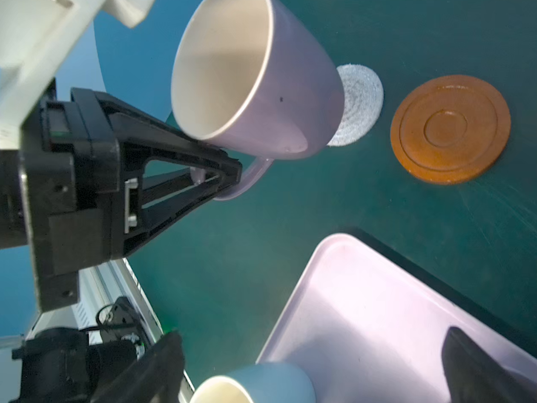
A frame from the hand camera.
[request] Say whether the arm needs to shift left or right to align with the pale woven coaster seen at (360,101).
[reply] Aligning the TCP with the pale woven coaster seen at (360,101) requires a shift to the right.
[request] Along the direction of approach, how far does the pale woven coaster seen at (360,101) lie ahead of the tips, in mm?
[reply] Looking down the gripper's axis, the fingertips are behind the pale woven coaster seen at (360,101) by 295 mm.
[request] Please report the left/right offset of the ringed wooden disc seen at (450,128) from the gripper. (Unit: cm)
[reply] To be in line with the ringed wooden disc seen at (450,128), the fingertips should slide 15.1 cm right.
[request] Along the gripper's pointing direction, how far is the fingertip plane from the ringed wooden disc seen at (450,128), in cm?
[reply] In the gripper's forward direction, the gap from the tips to the ringed wooden disc seen at (450,128) measures 22.2 cm.
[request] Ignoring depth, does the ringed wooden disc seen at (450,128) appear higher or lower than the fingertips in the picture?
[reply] The ringed wooden disc seen at (450,128) is higher in the picture.
